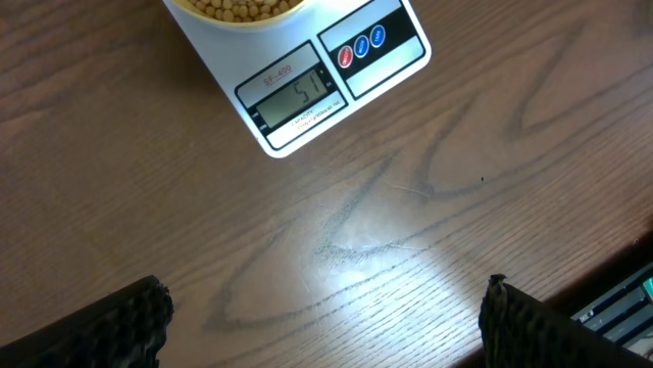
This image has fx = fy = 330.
how far to strafe and how far to raise or lower to aim at the pale-yellow bowl located at <263, 25>
left 0.039 m, up 0.071 m
how far to strafe and how far to raise or lower to aim at the scale located at <300, 72>
left 0.021 m, up 0.039 m
how far to strafe and how far to raise or lower to aim at the display located at <300, 93>
left 0.021 m, up 0.024 m
What is the depth gap between the gripper fingertips and the scale located at <300, 72>, along the approach direction only?
~0.185 m
